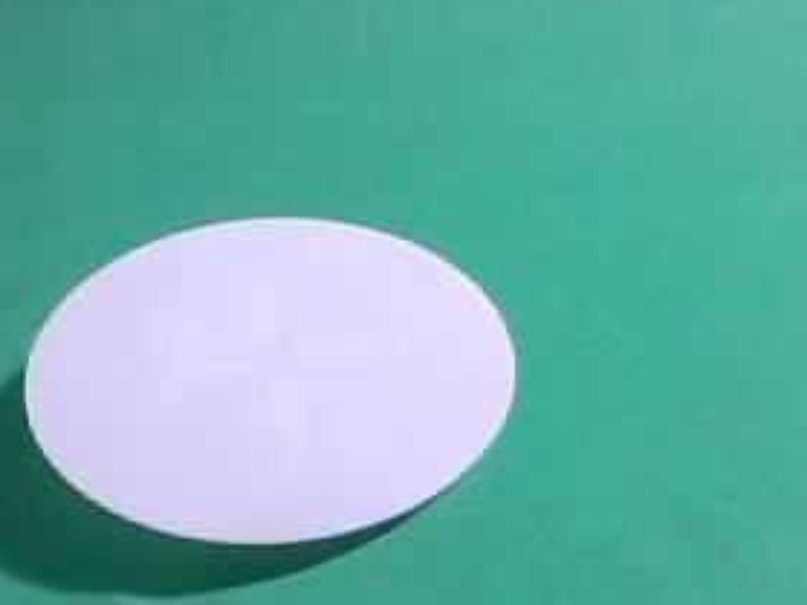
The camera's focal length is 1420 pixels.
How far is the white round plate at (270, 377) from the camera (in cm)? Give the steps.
Actual size ≈ 11.9 cm
Edge pixels: (24, 382), (516, 382)
Size in the image = 516 - 24 = 492 px
Depth = focal length * actual size / size in the image = 1420 * 11.9 / 492 = 34.3 cm
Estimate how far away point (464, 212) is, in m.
0.404
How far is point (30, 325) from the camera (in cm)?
38.5
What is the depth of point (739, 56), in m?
0.452
